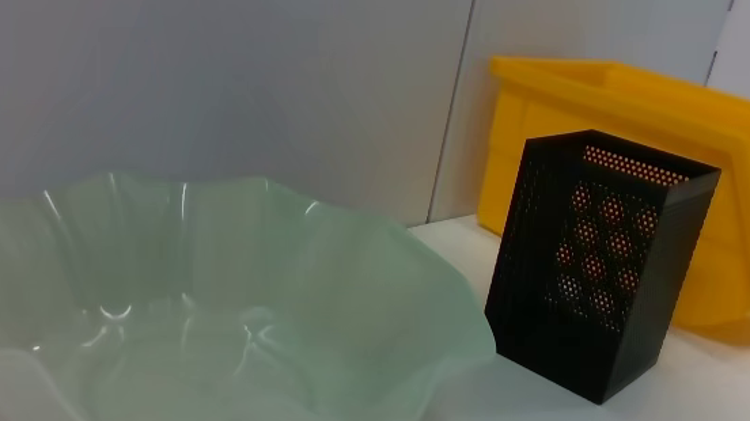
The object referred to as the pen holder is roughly 13.2 cm long.
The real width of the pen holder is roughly 9.3 cm.
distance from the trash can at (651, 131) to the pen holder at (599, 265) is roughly 13.3 cm
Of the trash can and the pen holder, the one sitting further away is the trash can.
